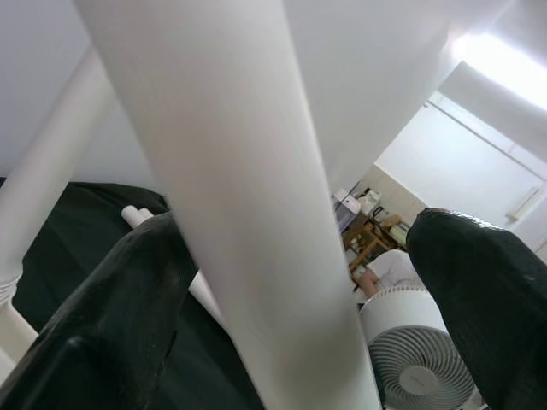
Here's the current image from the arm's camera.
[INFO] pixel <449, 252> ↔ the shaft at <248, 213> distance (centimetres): 4.9
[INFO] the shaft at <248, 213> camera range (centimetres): 6.7
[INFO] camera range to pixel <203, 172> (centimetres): 6.4
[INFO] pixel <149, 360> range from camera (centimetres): 6.6
